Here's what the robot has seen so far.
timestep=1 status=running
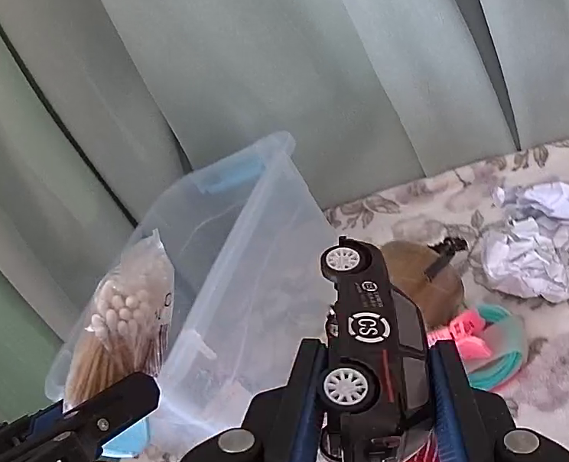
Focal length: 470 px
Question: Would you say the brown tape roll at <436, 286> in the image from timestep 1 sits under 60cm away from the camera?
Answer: Yes

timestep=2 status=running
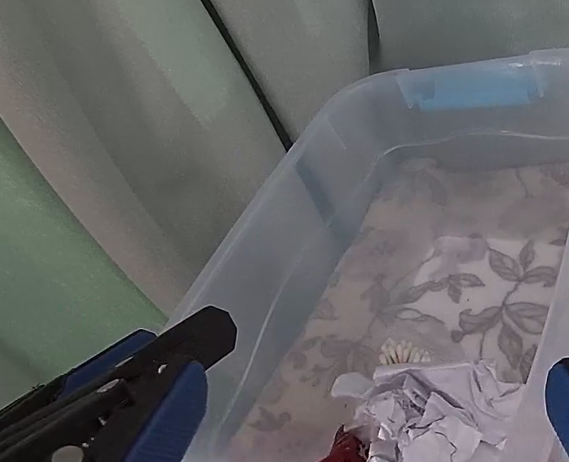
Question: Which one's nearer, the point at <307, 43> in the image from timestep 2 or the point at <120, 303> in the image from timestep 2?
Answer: point at <307, 43> in the image from timestep 2

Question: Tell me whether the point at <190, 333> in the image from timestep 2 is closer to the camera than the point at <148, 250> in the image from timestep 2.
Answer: Yes

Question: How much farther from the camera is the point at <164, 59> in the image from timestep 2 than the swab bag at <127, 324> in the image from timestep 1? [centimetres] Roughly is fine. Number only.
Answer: 10

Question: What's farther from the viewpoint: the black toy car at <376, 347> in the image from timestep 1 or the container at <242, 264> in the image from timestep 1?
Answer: container

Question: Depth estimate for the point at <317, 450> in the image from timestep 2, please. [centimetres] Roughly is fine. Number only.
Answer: 32

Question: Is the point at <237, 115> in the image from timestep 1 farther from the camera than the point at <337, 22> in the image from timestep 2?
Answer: Yes

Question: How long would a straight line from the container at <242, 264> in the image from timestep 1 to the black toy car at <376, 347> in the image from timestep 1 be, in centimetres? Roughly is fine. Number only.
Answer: 25

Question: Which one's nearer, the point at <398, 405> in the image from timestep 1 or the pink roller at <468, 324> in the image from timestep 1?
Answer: point at <398, 405> in the image from timestep 1

